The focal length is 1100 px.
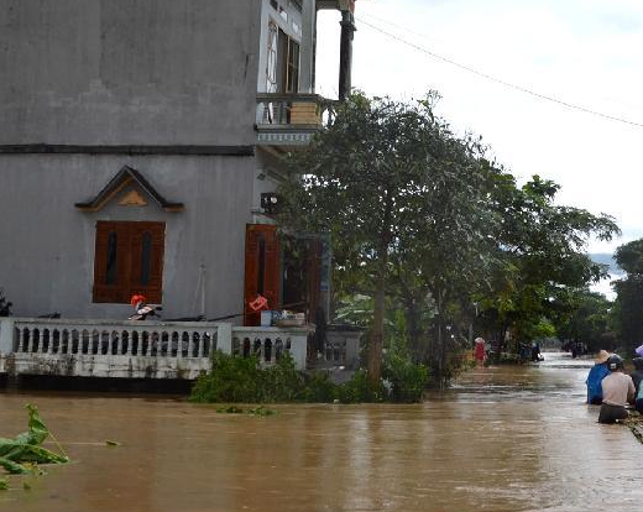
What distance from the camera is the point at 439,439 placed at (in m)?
13.3

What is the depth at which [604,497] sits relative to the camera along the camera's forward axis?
860 centimetres

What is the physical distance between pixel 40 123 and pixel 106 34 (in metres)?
2.30

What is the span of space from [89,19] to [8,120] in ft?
8.90

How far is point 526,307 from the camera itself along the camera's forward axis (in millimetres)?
35810

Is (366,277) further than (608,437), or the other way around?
(366,277)

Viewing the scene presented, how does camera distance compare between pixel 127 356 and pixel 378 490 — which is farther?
pixel 127 356

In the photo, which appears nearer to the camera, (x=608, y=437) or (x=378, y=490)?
(x=378, y=490)

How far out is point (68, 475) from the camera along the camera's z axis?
920 centimetres

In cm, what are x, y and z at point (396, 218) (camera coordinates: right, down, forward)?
(135, -68, 1971)

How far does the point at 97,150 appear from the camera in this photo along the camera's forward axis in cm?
2266

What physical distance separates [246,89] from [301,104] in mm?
1240

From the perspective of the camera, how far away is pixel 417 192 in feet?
64.0

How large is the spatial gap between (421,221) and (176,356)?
5.12m

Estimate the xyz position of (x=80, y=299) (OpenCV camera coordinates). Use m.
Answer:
(-4.85, 0.88, 22.64)

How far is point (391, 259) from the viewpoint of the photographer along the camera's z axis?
2034 cm

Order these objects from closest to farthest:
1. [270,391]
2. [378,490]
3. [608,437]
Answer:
[378,490] < [608,437] < [270,391]

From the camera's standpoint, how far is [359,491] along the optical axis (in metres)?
8.71

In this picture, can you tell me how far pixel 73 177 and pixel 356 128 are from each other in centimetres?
659

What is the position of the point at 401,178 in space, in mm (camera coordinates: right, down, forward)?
(1400, -1357, 19227)

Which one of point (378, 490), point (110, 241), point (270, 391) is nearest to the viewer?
point (378, 490)

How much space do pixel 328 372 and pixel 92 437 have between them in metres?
8.22

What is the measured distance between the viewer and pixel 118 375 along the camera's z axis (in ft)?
67.1
